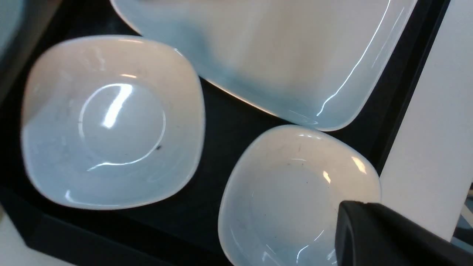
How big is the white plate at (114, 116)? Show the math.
Actual span ≈ 12.6 cm
Opposite edges: (21, 122), (204, 122)
Apparent span = 204 - 21 = 183 px
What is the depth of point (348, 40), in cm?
29.7
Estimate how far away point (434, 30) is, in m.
0.31
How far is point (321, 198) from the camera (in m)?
0.29
